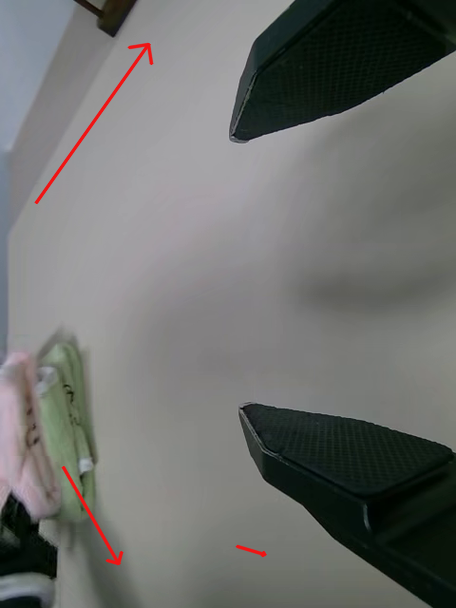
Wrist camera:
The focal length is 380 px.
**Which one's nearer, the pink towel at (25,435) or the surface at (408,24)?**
The surface at (408,24)

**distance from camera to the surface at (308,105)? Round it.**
3 inches

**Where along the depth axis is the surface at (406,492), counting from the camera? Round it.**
2 inches

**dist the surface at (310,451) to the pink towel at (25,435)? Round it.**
15 inches

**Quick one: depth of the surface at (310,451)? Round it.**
3 inches

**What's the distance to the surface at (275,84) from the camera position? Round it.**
3 inches

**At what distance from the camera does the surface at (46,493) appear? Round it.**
15 inches

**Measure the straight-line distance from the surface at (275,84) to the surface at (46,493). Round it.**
17 inches

